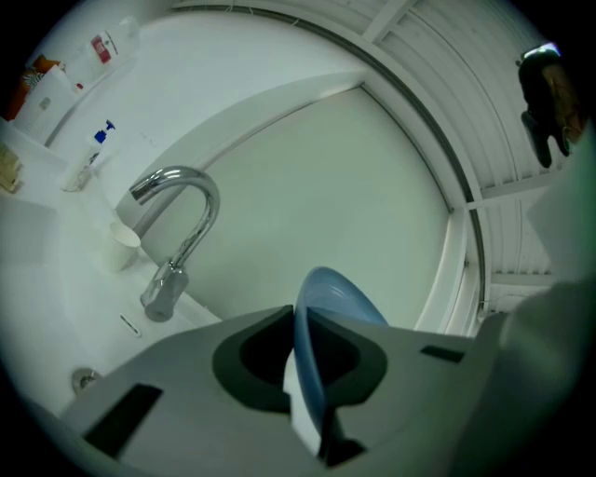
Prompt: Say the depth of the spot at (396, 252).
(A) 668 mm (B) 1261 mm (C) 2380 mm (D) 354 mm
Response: A

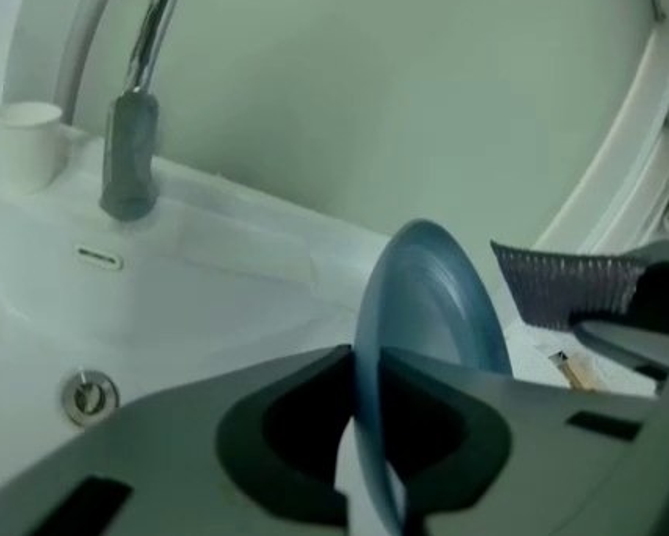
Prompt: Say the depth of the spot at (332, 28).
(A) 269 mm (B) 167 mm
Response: A

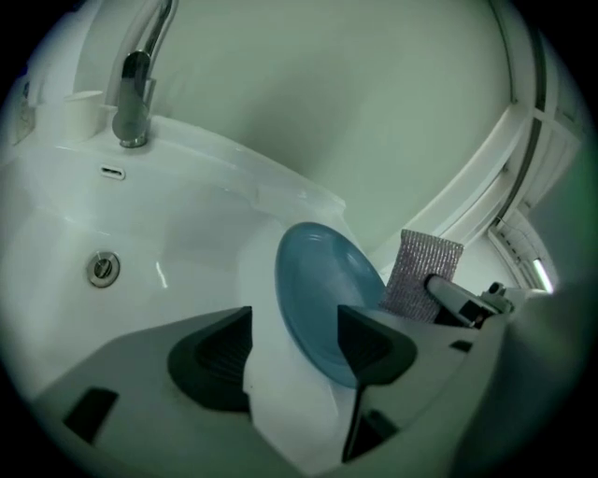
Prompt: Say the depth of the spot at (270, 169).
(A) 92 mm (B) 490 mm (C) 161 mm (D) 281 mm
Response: D

